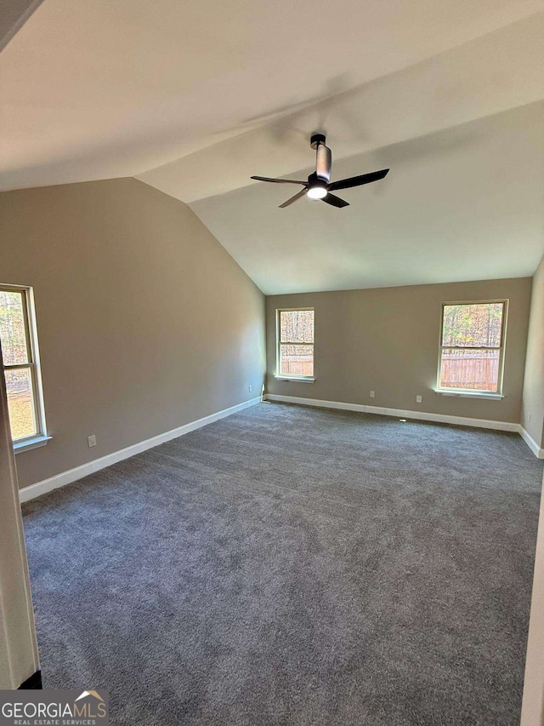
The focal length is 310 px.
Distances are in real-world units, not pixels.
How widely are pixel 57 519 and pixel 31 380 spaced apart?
4.12 feet

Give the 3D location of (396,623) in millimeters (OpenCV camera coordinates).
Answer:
(652, 1362, 1632)

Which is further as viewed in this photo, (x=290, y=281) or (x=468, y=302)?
(x=290, y=281)

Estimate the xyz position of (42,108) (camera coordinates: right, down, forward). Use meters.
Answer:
(-0.95, -1.05, 1.28)

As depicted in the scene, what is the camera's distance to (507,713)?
1246mm

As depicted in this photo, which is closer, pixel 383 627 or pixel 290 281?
pixel 383 627

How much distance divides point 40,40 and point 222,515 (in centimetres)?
279

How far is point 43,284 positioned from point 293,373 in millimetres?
4505

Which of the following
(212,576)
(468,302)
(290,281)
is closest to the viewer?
(212,576)

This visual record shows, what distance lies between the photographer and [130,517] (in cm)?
259

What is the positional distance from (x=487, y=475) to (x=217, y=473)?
2.84 meters

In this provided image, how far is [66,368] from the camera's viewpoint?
3.08 metres

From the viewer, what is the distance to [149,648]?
4.96 ft

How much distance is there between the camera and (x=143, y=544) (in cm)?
226

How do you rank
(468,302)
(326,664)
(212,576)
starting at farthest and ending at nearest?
1. (468,302)
2. (212,576)
3. (326,664)

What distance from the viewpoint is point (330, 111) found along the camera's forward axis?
2.20m

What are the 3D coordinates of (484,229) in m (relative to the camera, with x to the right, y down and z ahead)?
(2.46, -1.54, 3.60)

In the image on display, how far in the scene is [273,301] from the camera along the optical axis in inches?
252

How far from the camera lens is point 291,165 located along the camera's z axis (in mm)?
3055

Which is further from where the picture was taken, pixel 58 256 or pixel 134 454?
pixel 134 454

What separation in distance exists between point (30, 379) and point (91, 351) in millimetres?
593

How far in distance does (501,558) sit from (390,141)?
327 cm

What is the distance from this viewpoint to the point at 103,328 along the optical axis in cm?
340
